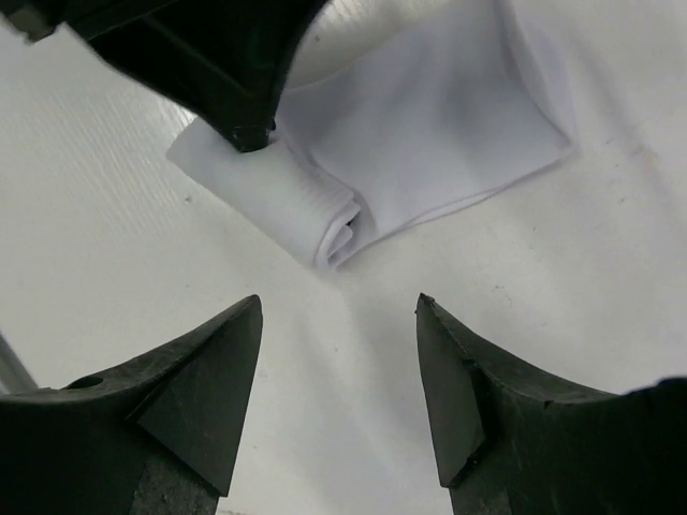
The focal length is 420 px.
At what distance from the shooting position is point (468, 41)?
193 millimetres

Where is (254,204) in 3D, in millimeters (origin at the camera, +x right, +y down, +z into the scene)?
(-43, -23, 188)

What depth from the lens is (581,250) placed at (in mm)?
202

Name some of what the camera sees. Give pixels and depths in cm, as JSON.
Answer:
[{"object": "short roll", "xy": [295, 204], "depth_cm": 18.4}, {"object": "white sock", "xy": [429, 118], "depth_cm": 20.0}]

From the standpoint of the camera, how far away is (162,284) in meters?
0.223

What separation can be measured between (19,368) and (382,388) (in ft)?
0.676

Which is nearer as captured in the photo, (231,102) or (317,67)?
(231,102)

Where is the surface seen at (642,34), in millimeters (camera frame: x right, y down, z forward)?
(129, -98, 186)

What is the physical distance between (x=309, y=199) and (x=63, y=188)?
0.455 feet

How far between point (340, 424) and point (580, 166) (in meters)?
0.176

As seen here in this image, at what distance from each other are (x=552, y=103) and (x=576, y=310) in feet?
0.328

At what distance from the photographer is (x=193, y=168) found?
0.653 feet

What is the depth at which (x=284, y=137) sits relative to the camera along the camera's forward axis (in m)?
0.204

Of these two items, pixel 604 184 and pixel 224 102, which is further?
pixel 604 184

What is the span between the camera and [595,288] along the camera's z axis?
0.204 metres

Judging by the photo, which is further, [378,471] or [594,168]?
[378,471]

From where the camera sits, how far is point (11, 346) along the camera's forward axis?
0.775 feet

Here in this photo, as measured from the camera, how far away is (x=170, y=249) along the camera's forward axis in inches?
8.65
